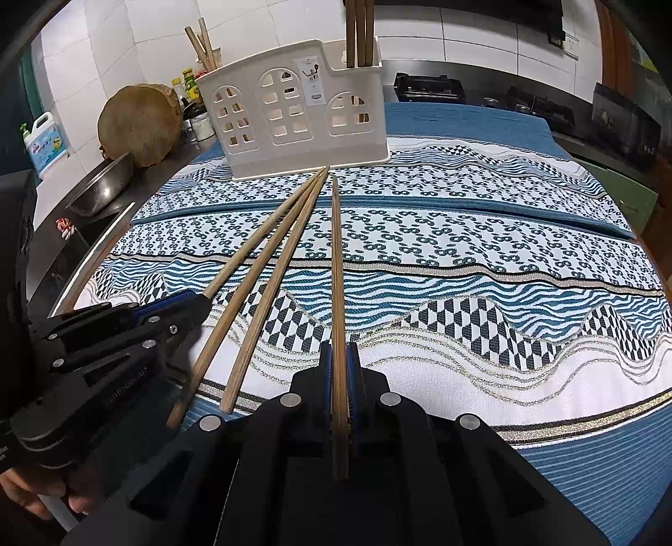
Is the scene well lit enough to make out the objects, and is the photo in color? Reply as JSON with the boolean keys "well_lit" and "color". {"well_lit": true, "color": true}
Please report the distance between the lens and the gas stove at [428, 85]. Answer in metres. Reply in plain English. It's 0.563 metres away.
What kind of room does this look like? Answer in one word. Kitchen
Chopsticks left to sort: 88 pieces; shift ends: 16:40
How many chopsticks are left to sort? 88 pieces
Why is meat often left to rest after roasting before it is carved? Resting helps the meat keep more of its juices when it is cut.
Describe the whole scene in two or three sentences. Several long wooden sticks that look like chopsticks lie on a blue, white and black patterned cloth, with a black gripper in the foreground. Behind them is a pale plastic basket with more sticks standing in it. Further back are a dark counter with stove burners, a metal bowl on the left and white wall tiles.
